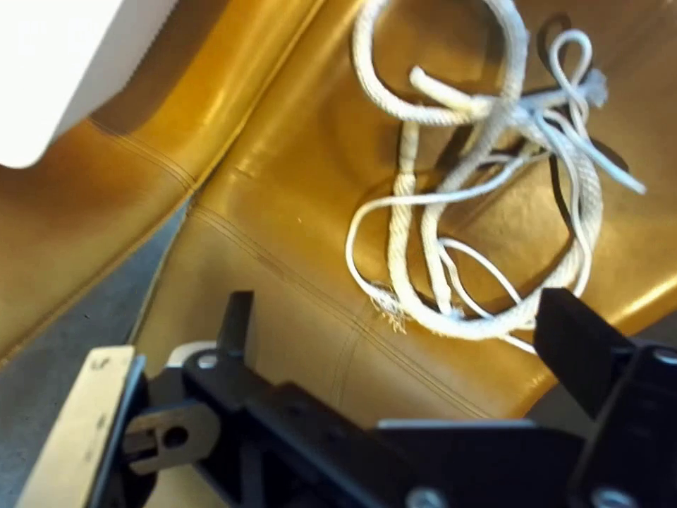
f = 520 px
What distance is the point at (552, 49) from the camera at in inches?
16.7 in, roughly.
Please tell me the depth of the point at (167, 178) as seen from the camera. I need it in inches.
Looks like 17.0 in.
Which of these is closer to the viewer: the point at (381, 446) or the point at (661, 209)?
Should be the point at (381, 446).
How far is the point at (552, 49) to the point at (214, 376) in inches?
It comes to 16.4 in.
